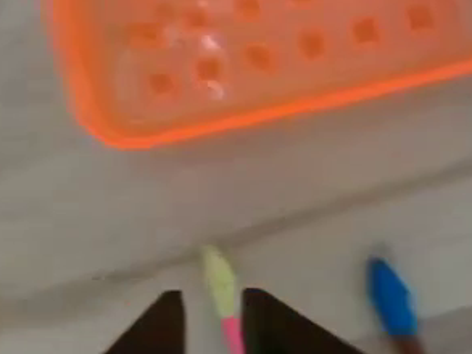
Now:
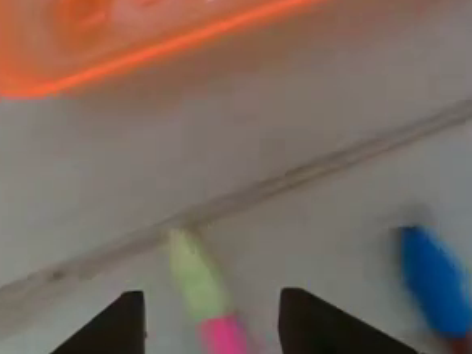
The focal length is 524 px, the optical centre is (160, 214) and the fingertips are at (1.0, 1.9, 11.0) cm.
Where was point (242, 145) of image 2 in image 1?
[262, 192]
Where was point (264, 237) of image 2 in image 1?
[273, 258]
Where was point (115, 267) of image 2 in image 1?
[159, 273]
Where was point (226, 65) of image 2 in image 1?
[257, 137]
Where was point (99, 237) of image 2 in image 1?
[149, 249]
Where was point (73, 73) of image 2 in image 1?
[155, 133]
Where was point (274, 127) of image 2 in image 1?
[286, 182]
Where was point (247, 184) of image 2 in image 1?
[264, 220]
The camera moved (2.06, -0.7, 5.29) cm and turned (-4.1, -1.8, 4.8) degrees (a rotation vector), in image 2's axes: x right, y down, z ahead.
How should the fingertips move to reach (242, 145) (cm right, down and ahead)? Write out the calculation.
In image 1: (262, 192)
Lens distortion: small
Without the rotation = (262, 192) rotated by (4.1, 1.8, -4.8) degrees = (276, 145)
Disparity in x = 276 - 242 = 34 px
Pixels from centre = 276 - 160 = 116 px
Depth = (focal length · move right - pixels from centre · move ahead) / disparity = (524 · 2.06 - 116 · 5.29) / 34 = (1079.44 - 613.64) / 34 = 465.8 / 34 = 13.7 cm
Right of the camera = (x - centre x) · depth / focal length = (242 - 160) · 13.7 / 524 = 2.1 cm
Down from the camera = (y - centre y) · depth / focal length = (145 - 214) · 13.7 / 524 = -1.8 cm
Offset = (right, down, depth) - fingertips = (2.1, -1.8, 13.7) - (1.0, 1.9, 11.0) = (1.1, -3.7, 2.7) cm
Between the fingers? no
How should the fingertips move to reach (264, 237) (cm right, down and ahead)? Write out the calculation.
In image 1: (273, 258)
Lens distortion: small
Without the rotation = (273, 258) rotated by (4.1, 1.8, -4.8) degrees = (292, 210)
Disparity in x = 292 - 264 = 28 px
Pixels from centre = 292 - 160 = 132 px
Depth = (focal length · move right - pixels from centre · move ahead) / disparity = (524 · 2.06 - 132 · 5.29) / 28 = (1079.44 - 698.28) / 28 = 381.16 / 28 = 13.6 cm
Right of the camera = (x - centre x) · depth / focal length = (264 - 160) · 13.6 / 524 = 2.7 cm
Down from the camera = (y - centre y) · depth / focal length = (237 - 214) · 13.6 / 524 = 0.6 cm
Offset = (right, down, depth) - fingertips = (2.7, 0.6, 13.6) - (1.0, 1.9, 11.0) = (1.7, -1.3, 2.6) cm
Between the fingers? no
